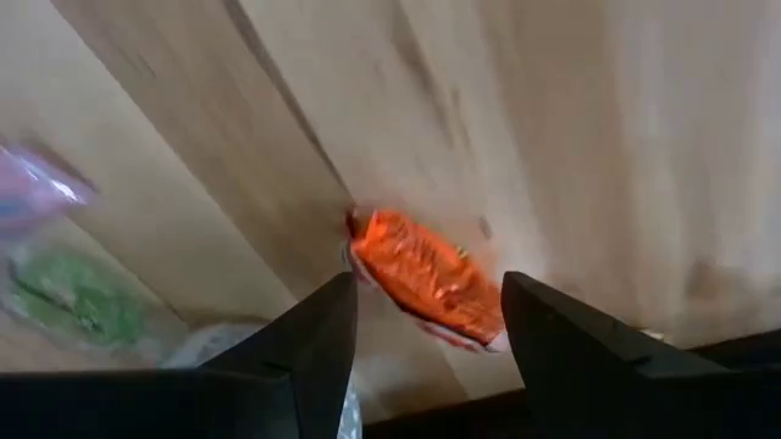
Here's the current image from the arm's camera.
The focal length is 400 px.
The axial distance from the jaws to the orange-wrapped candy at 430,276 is 3.1 centimetres.
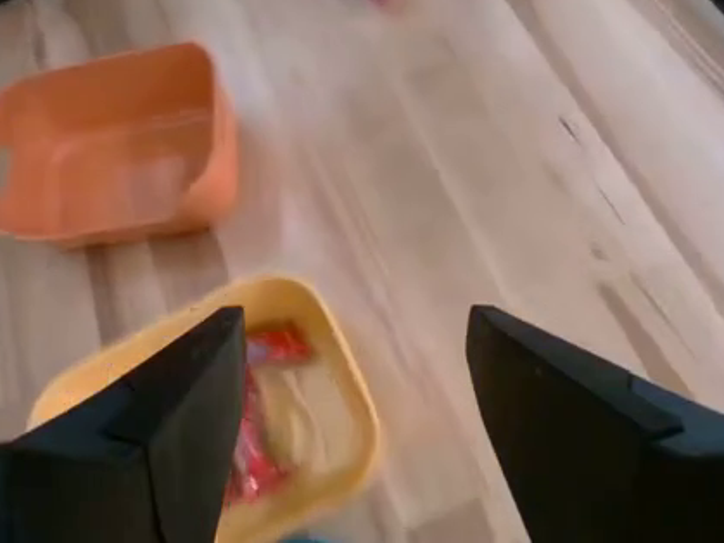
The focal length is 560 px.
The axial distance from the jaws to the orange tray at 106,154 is 28.6 centimetres.
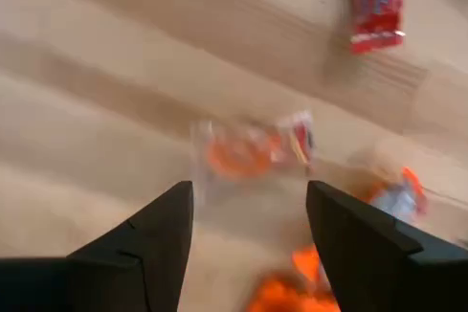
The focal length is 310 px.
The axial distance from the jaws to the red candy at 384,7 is 6.1 centimetres.
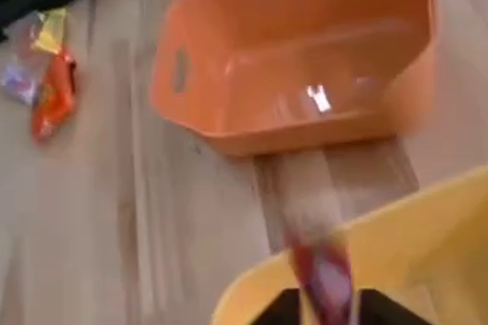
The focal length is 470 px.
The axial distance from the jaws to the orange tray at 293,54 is 23.7 centimetres.
